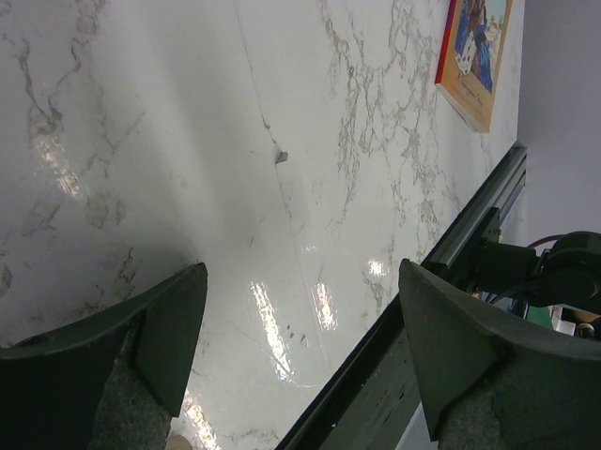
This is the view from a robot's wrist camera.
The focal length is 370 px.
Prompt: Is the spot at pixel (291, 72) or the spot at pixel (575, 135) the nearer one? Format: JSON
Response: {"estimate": "spot at pixel (291, 72)"}

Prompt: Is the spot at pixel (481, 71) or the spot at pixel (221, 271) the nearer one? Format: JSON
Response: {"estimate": "spot at pixel (221, 271)"}

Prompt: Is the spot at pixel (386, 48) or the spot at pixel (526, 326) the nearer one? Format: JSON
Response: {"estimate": "spot at pixel (526, 326)"}

